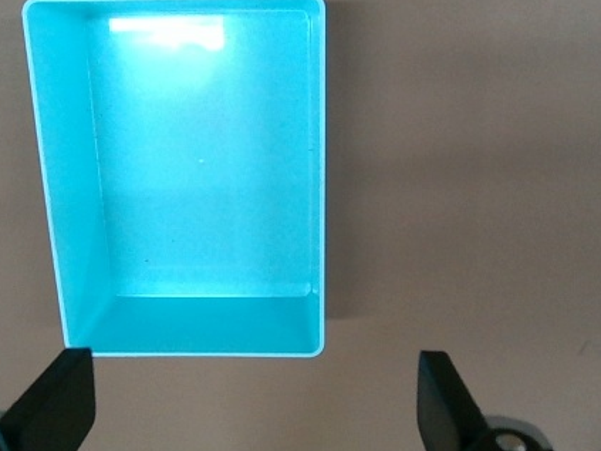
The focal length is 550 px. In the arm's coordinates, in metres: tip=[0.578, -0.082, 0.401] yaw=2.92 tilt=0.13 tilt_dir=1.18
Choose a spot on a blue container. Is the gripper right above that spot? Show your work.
Blue container: at (179, 103)
Spot straight below the gripper: (288, 149)
Gap right in the picture ~ -0.109 m
Gap up in the picture ~ 0.049 m
Picture right, in the arm's axes = (cos(yaw), sin(yaw)) = (cos(2.92), sin(2.92)) = (-0.976, 0.220)
Picture up, in the arm's axes = (-sin(yaw), cos(yaw)) = (-0.220, -0.976)
Move = gap right * picture right + gap up * picture up = -0.109 * (-0.976, 0.220) + 0.049 * (-0.220, -0.976) = (0.096, -0.072) m
Goal = tip + move = (0.578, -0.082) + (0.096, -0.072) = (0.674, -0.154) m
Distance to move = sqrt(0.096**2 + (-0.072)**2) = 0.120 m
Lined up (within 0.02 m)? 0.120 >= 0.02, so no
